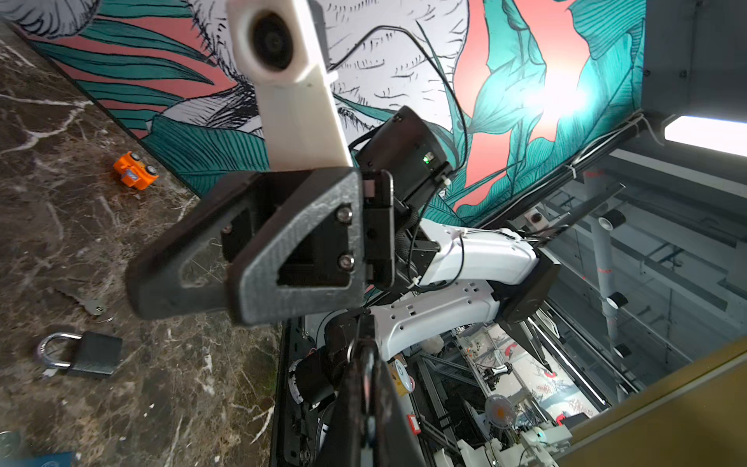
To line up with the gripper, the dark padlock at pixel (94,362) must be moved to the right in this image.
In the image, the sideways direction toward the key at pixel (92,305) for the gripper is left.
